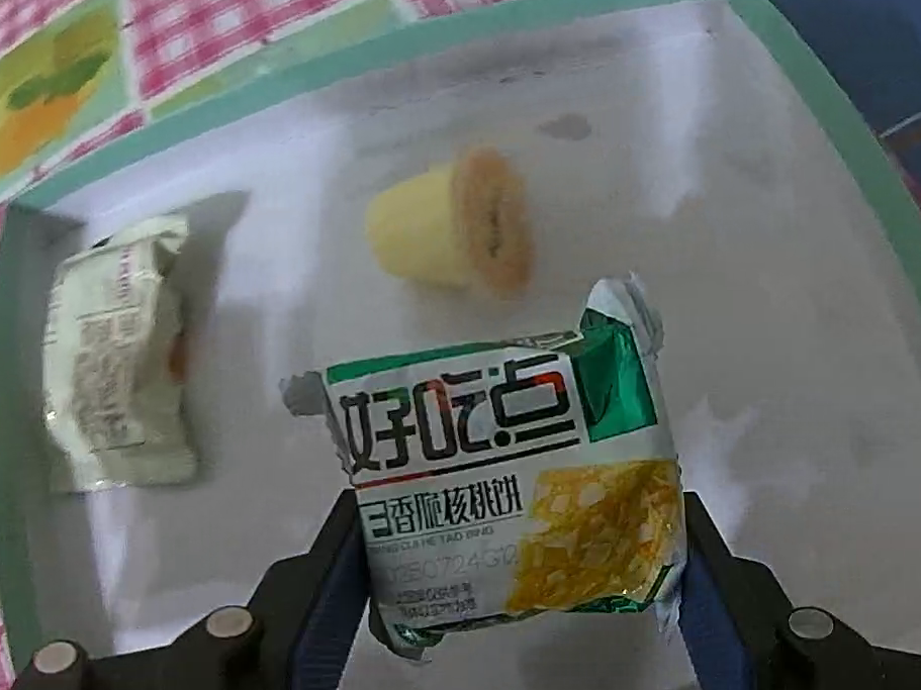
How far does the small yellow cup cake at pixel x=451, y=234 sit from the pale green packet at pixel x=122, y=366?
Roughly 107 mm.

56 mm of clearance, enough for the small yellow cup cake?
Yes.

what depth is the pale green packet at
Roughly 160 mm.

